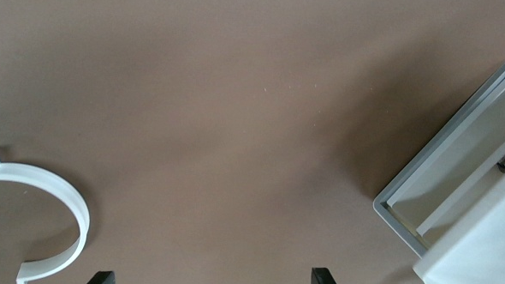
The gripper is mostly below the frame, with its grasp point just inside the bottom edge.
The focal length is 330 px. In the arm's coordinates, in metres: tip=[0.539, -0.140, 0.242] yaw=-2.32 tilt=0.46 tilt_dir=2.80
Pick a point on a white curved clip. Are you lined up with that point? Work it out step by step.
White curved clip: pixel (31, 175)
Where the gripper would land: (183, 103)
Gap right in the image ≈ -0.178 m
Gap up in the image ≈ -0.064 m
Image right, in the arm's axes = (cos(yaw), sin(yaw)) = (cos(-2.32), sin(-2.32)) = (-0.681, -0.732)
Image up, in the arm's axes = (-sin(yaw), cos(yaw)) = (0.732, -0.681)
Move = gap right * image right + gap up * image up = -0.178 * (-0.681, -0.732) + (-0.064) * (0.732, -0.681) = (0.074, 0.174) m
New position = tip + move = (0.539, -0.140) + (0.074, 0.174) = (0.613, 0.034) m
Length of the move = sqrt(0.074^2 + 0.174^2) = 0.189 m
Lined up (within 0.02 m)? 0.189 >= 0.02, so no
